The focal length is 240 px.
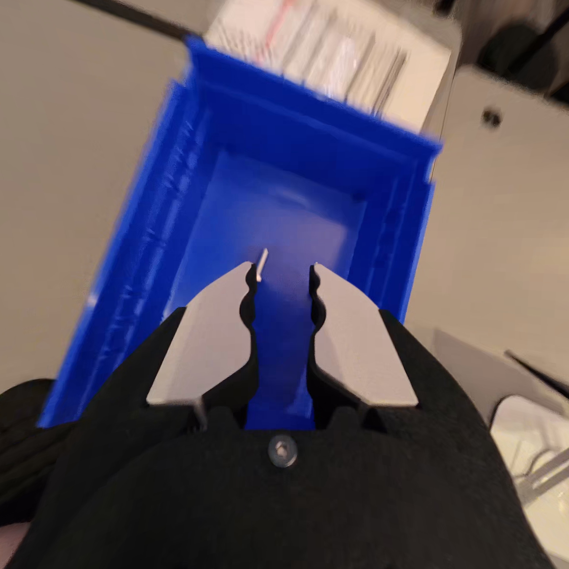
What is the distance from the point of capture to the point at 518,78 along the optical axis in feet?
3.782

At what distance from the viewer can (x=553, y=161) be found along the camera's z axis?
380mm

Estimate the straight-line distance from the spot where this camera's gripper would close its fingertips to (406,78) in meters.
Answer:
0.355

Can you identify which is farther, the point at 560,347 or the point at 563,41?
the point at 563,41

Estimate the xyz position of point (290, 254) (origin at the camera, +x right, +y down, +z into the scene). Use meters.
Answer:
(0.007, -0.035, 0.276)

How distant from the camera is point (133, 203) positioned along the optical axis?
162 millimetres

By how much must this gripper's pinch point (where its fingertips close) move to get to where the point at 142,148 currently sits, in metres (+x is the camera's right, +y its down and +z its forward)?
(-0.156, -0.142, 0.122)

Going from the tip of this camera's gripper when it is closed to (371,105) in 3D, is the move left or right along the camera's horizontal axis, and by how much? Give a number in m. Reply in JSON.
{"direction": "right", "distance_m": 0.113}

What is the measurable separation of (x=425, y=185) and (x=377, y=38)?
0.268m

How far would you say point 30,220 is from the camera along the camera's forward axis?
0.800 ft

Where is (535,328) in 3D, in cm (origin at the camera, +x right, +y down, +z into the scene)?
(36.5, 6.4, 34.8)

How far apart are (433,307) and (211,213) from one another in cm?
31.1

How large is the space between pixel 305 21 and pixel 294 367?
42.7 cm

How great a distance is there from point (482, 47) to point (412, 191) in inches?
70.11

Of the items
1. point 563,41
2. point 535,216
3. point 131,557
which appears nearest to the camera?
point 131,557

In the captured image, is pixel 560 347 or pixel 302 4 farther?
pixel 560 347

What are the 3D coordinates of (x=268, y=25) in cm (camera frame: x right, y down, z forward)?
(-1.9, -32.0, 29.4)

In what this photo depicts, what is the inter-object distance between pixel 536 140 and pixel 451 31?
214mm

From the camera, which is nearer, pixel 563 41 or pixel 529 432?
pixel 529 432

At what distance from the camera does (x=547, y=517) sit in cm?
32.4

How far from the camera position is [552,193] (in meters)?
0.374

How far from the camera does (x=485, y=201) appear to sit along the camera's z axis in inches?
13.94

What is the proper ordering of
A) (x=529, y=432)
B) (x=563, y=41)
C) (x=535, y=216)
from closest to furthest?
1. (x=529, y=432)
2. (x=535, y=216)
3. (x=563, y=41)

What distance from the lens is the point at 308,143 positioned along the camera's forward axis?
0.234m

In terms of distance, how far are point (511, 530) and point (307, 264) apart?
24.5 centimetres

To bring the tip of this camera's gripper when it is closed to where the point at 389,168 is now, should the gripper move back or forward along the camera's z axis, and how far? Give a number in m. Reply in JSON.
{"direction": "forward", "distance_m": 0.090}

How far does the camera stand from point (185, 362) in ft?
0.233
